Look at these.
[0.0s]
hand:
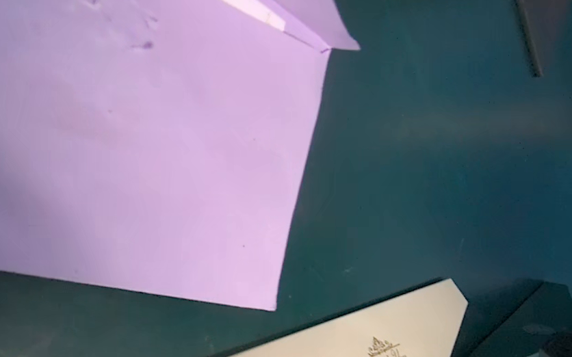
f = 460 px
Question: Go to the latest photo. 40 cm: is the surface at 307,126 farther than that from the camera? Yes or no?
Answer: No.

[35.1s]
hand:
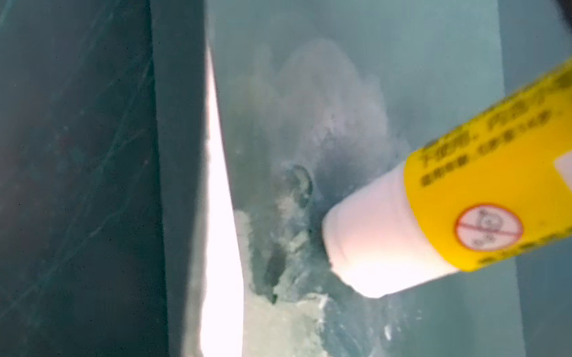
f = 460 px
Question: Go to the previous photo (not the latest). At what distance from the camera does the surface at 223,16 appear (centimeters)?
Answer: Approximately 16.4 cm.

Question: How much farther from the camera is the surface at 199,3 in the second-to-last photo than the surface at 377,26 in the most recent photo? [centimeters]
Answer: 2.2 cm.

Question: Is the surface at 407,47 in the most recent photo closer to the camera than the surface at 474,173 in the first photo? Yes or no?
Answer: Yes.

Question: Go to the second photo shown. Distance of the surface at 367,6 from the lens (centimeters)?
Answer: Approximately 13.2 cm.

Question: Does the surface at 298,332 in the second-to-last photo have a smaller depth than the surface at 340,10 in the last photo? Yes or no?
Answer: No.

